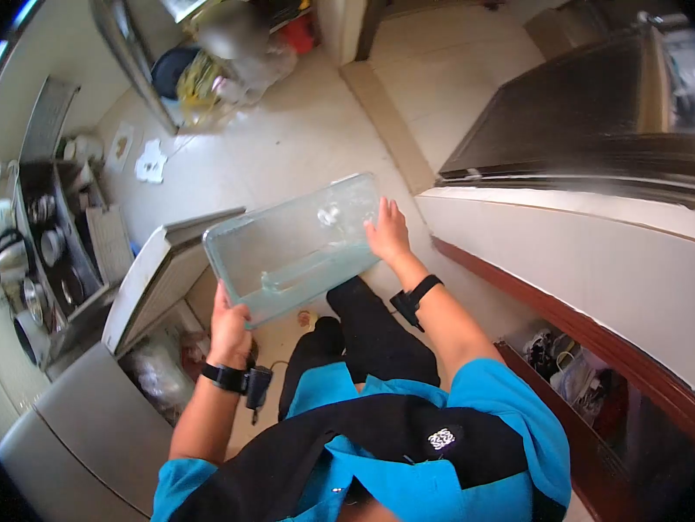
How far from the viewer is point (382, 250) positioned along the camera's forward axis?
19.34 inches

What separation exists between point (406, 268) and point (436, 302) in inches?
3.30

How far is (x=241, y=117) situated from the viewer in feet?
3.323

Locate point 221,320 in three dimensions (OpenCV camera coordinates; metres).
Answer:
(-0.201, 0.096, 0.386)

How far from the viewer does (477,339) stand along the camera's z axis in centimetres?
34.1

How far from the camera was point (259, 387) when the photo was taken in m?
0.365

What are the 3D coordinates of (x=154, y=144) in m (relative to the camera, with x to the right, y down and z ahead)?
(-1.021, -0.600, 1.034)

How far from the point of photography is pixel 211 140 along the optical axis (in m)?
1.028

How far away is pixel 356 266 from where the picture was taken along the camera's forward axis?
1.781 feet

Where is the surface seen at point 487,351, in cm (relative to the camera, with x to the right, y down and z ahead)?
(20.1, 13.1, 33.1)

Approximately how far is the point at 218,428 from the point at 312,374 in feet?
0.766

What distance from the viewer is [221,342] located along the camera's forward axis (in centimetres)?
36.6

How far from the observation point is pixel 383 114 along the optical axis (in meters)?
1.062

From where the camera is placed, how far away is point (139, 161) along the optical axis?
105.8 cm
